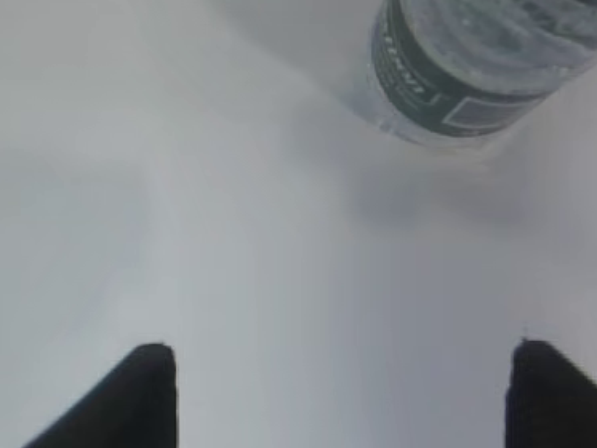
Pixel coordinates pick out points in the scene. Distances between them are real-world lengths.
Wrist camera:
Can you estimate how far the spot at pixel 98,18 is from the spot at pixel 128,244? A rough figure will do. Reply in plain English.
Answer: Straight line: 79 millimetres.
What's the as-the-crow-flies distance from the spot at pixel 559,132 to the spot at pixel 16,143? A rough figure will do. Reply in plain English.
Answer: 187 millimetres
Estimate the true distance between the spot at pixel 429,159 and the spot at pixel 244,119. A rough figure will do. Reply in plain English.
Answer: roughly 66 millimetres
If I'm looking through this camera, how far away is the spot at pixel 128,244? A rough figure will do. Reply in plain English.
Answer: About 266 millimetres.
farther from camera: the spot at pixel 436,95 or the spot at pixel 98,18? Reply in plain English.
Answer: The farther one is the spot at pixel 98,18.
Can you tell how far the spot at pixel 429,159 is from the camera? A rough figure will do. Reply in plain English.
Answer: 273 millimetres or so.
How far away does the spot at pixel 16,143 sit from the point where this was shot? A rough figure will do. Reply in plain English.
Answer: Close to 268 millimetres.
